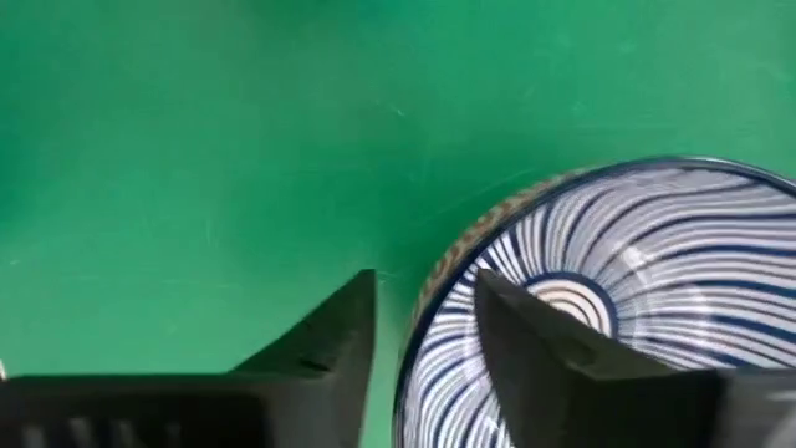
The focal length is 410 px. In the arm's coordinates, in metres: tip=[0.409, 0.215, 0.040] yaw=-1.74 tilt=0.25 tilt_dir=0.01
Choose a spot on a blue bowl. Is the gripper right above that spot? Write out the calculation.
Blue bowl: pixel (648, 243)
Where the gripper would land: (432, 277)
Error right in the image ≈ 0.068 m
Error up in the image ≈ 0.010 m
Image right, in the arm's axes = (cos(yaw), sin(yaw)) = (cos(-1.74), sin(-1.74)) = (-0.168, -0.986)
Image up, in the arm's axes = (-sin(yaw), cos(yaw)) = (0.986, -0.168)
Move = error right × image right + error up × image up = 0.068 × (-0.168, -0.986) + 0.010 × (0.986, -0.168) = (-0.002, -0.069) m
Goal = tip + move = (0.409, 0.215) + (-0.002, -0.069) = (0.407, 0.146) m
Length of the move = √((-0.002)² + (-0.069)²) = 0.069 m
Lined up (within 0.02 m)? 0.069 ≥ 0.02, so no
